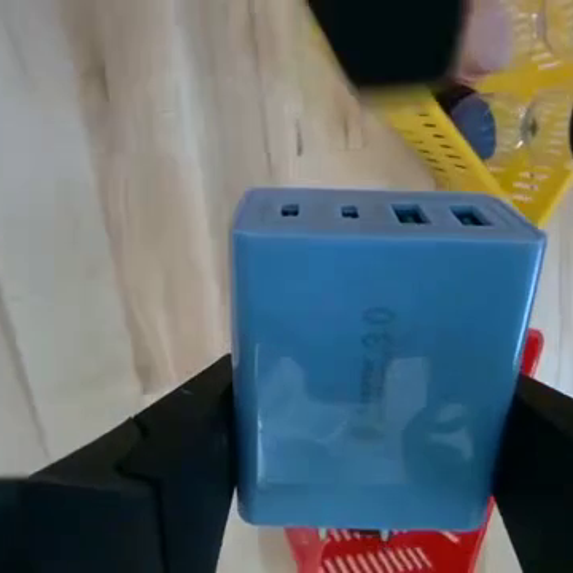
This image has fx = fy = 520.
Measure the width of the light-blue block located at [384, 277] from the image.
About 4.4 cm across.
Check which of the light-blue block located at [384, 277] and the red basket located at [349, 546] is farther from the camera.
The red basket, I'd say.
